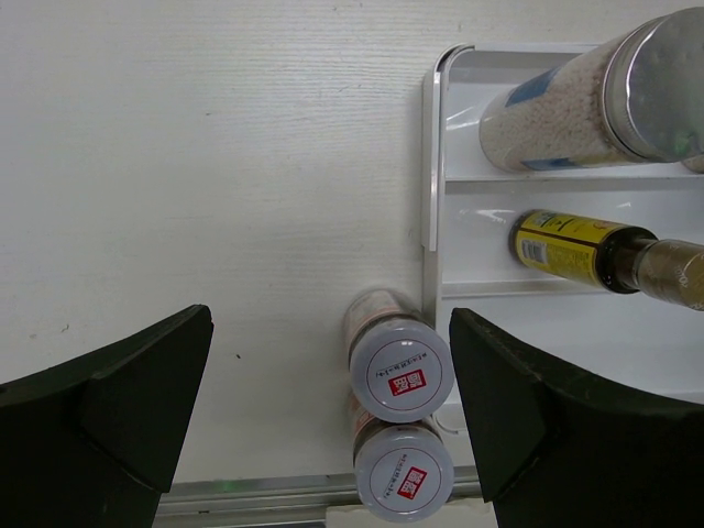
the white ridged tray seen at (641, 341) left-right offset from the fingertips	Right: 0.250 metres
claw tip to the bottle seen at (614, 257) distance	0.163 metres
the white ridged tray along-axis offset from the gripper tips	0.096 metres
